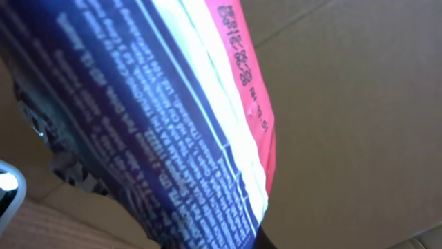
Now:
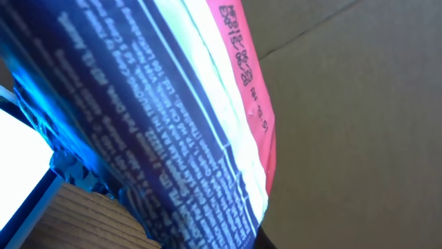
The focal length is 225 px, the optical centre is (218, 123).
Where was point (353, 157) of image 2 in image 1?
[292, 163]
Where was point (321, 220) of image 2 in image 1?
[275, 219]
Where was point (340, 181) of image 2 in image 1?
[285, 184]
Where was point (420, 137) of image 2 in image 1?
[348, 142]
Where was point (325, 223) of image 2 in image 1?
[279, 220]
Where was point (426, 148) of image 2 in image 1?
[354, 150]
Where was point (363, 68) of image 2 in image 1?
[287, 91]
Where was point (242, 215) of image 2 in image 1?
on the gripper
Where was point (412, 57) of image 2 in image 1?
[327, 80]
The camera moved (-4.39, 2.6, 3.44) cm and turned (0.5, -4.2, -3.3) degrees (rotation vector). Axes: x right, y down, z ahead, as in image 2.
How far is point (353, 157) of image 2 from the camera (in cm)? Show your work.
Match in image 1: (292, 163)
Lens distortion: small
With the camera's turn undone = (292, 163) rotated by (-0.5, 4.2, 3.3) degrees = (308, 171)
Shift in x = 308 - 353 = -45 px
Pixels from centre = 308 - 218 = 90 px
Depth = (focal length * move right - pixels from centre * move ahead) / shift = (225 * (-4.39) - 90 * 3.44) / (-45) = (-987.75 - 309.6) / (-45) = -1297.35 / (-45) = 28.8 cm
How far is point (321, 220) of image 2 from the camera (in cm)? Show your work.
Match in image 1: (275, 219)
Lens distortion: small
With the camera's turn undone = (275, 219) rotated by (-0.5, 4.2, 3.3) degrees = (287, 227)
Shift in x = 287 - 321 = -34 px
Pixels from centre = 287 - 218 = 69 px
Depth = (focal length * move right - pixels from centre * move ahead) / shift = (225 * (-4.39) - 69 * 3.44) / (-34) = (-987.75 - 237.36) / (-34) = -1225.11 / (-34) = 36.0 cm
